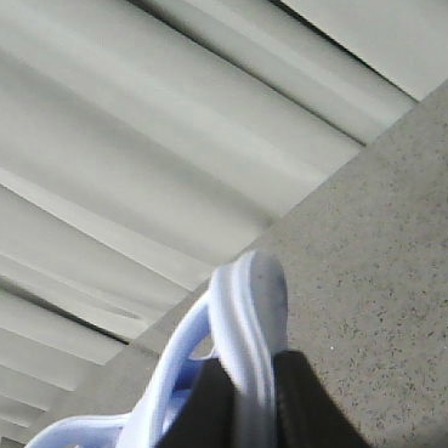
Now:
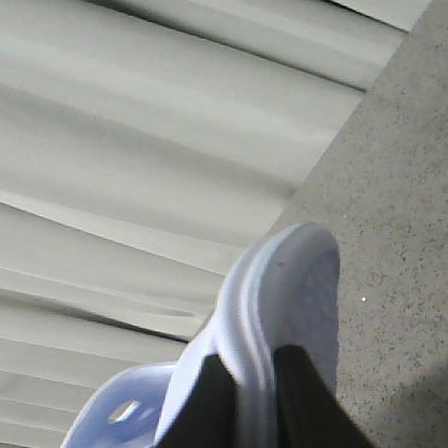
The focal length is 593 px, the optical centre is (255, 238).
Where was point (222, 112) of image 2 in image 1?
[223, 133]
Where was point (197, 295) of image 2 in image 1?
[148, 299]
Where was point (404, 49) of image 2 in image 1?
[412, 117]
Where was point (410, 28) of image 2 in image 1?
[421, 99]
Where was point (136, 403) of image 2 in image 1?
moved
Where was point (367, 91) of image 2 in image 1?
[366, 146]
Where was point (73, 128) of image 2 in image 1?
[69, 113]
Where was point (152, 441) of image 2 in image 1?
out of view
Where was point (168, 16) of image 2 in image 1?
[194, 31]
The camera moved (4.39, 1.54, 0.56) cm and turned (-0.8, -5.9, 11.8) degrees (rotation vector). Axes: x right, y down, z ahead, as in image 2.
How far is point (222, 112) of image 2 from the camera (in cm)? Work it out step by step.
In image 1: (223, 133)
Lens distortion: small
Corrected for the turn = (223, 133) rotated by (0.8, 5.9, -11.8) degrees = (262, 127)
Disparity in x = 262 - 222 = 40 px
Pixels from centre = 262 - 255 = 7 px
Depth = (focal length × move right - pixels from centre × move ahead) / disparity = (593 × 4.39 - 7 × 0.56) / 40 = (2603.27 - 3.92) / 40 = 2599.35 / 40 = 65.0 cm
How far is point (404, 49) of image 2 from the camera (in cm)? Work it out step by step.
In image 1: (412, 117)
Lens distortion: small
Corrected for the turn = (412, 117) rotated by (0.8, 5.9, -11.8) degrees = (449, 67)
Disparity in x = 449 - 404 = 45 px
Pixels from centre = 449 - 255 = 194 px
Depth = (focal length × move right - pixels from centre × move ahead) / disparity = (593 × 4.39 - 194 × 0.56) / 45 = (2603.27 - 108.64) / 45 = 2494.63 / 45 = 55.4 cm
